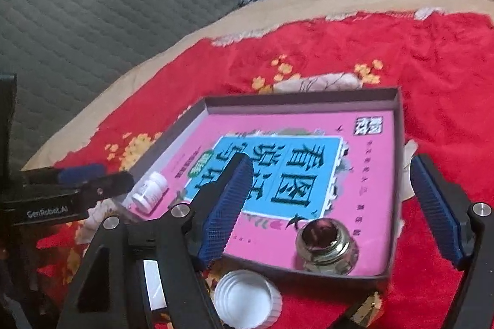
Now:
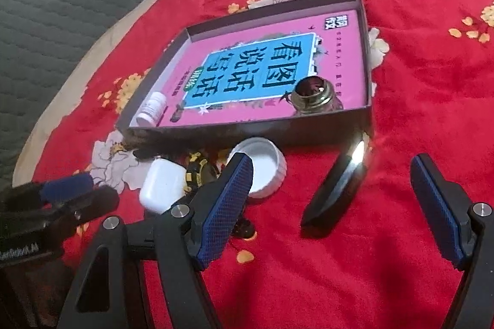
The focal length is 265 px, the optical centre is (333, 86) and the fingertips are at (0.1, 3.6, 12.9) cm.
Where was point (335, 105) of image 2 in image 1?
[349, 257]
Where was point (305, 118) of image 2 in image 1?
[309, 275]
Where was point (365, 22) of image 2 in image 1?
[401, 132]
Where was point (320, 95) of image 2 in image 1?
[331, 249]
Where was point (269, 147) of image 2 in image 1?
[263, 282]
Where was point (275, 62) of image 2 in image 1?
[291, 169]
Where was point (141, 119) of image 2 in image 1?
[135, 200]
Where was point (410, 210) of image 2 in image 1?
out of view
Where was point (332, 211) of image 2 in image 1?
out of view
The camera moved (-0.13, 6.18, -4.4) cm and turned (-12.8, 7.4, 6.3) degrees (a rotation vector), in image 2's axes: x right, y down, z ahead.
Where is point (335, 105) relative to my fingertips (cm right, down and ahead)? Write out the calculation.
In image 1: (349, 257)
Lens distortion: too large to triangulate
Depth by eye ~ 21.6 cm
Right of the camera = (x - centre x) * depth / focal length = (335 - 333) * 21.6 / 265 = 0.2 cm
Down from the camera = (y - centre y) * depth / focal length = (105 - 86) * 21.6 / 265 = 1.5 cm
From the fingertips = (right, down, depth) - fingertips = (0.2, 1.5, 21.6) - (0.1, 3.6, 12.9) = (0.1, -2.1, 8.7) cm
Is that point where the fingertips would close? no
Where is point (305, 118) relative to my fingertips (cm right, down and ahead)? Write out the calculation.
In image 1: (309, 275)
Lens distortion: too large to triangulate
Depth by eye ~ 19.5 cm
Right of the camera = (x - centre x) * depth / focal length = (305 - 333) * 19.5 / 265 = -2.1 cm
Down from the camera = (y - centre y) * depth / focal length = (118 - 86) * 19.5 / 265 = 2.4 cm
From the fingertips = (right, down, depth) - fingertips = (-2.1, 2.4, 19.5) - (0.1, 3.6, 12.9) = (-2.2, -1.2, 6.6) cm
Is that point where the fingertips would close? no
